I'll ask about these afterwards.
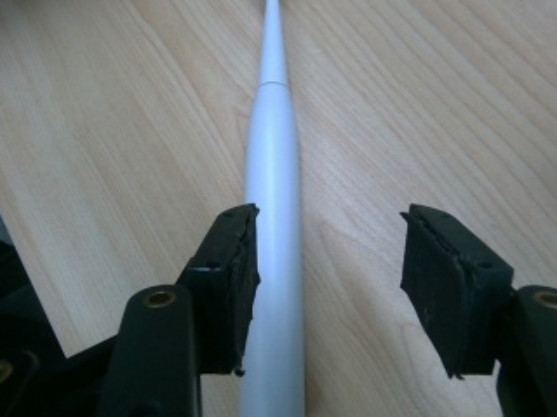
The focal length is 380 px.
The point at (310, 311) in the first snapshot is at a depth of 162 mm.
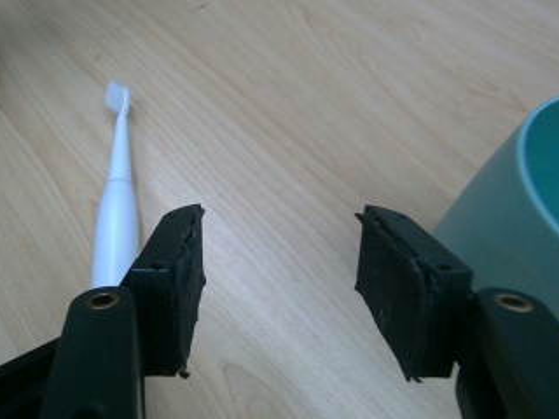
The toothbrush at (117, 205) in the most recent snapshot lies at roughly 206 mm from the camera.
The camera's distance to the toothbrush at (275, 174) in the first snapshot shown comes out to 160 mm.
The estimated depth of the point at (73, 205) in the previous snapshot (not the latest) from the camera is 191 mm.
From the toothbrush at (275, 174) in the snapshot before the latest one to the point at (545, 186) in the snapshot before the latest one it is 121 mm.
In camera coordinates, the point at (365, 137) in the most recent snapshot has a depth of 270 mm.
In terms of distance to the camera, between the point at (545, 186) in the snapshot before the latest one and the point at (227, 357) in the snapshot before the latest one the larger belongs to the point at (545, 186) in the snapshot before the latest one.
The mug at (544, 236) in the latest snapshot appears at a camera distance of 133 mm.
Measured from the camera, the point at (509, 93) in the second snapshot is 300 mm away.
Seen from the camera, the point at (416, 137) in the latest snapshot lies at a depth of 273 mm.
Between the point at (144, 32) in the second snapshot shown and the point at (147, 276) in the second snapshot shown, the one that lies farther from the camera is the point at (144, 32) in the second snapshot shown.
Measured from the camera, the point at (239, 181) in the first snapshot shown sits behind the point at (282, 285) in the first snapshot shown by 34 mm.
